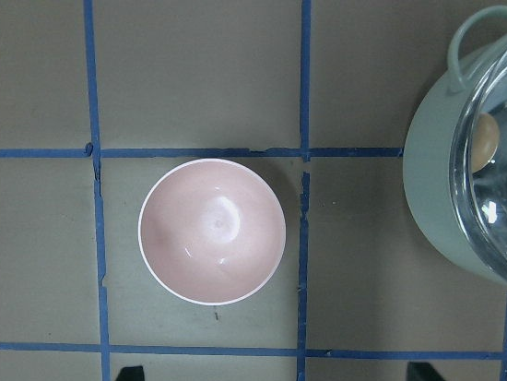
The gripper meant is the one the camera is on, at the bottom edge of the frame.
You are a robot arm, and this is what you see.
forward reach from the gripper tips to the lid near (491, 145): 24.7 cm.
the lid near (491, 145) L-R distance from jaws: 22.2 cm right.
